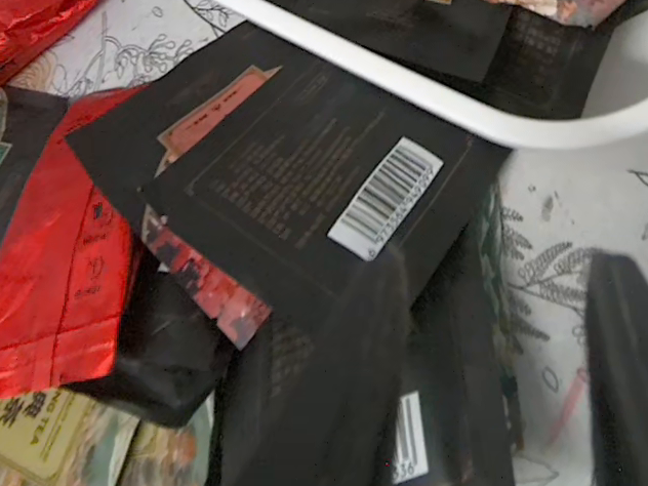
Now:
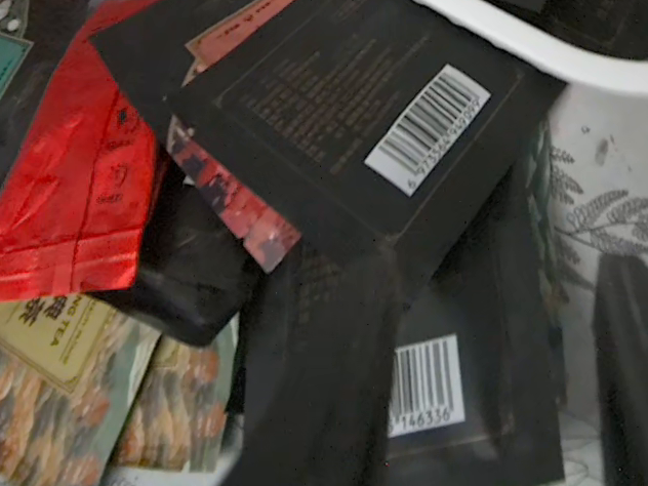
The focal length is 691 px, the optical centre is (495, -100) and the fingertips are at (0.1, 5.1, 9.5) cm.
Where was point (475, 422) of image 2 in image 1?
[437, 473]
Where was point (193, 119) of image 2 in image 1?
[166, 207]
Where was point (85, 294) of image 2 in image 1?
[64, 388]
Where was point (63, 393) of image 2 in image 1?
out of view
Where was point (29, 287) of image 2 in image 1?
[9, 385]
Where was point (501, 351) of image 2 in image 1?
[460, 403]
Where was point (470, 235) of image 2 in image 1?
[427, 296]
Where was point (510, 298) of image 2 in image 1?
[466, 352]
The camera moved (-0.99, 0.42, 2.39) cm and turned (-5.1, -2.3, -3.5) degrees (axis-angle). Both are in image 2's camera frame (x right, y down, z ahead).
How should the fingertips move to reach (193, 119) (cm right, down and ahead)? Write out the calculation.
Same point in image 1: (166, 207)
Lens distortion: small
With the camera's turn undone = (166, 207) rotated by (5.1, 2.3, 3.5) degrees = (194, 113)
Shift in y = 113 - 119 = -6 px, too small to triangulate
Depth: about 19.0 cm
Right of the camera: about -8.3 cm
Down from the camera: about 5.6 cm
Offset = (right, down, depth) - fingertips = (-8.3, 5.6, 19.0) - (0.1, 5.1, 9.5) = (-8.4, 0.5, 9.5) cm
Would the fingertips close on that exact spot? no
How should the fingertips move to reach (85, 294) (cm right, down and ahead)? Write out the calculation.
Same point in image 1: (64, 388)
Lens distortion: small, but non-square pixels can throw off triangulation
Depth: about 18.4 cm
Right of the camera: about -10.9 cm
Down from the camera: about 9.8 cm
Offset = (right, down, depth) - fingertips = (-10.9, 9.8, 18.4) - (0.1, 5.1, 9.5) = (-11.0, 4.7, 8.9) cm
Would the fingertips close on that exact spot? no
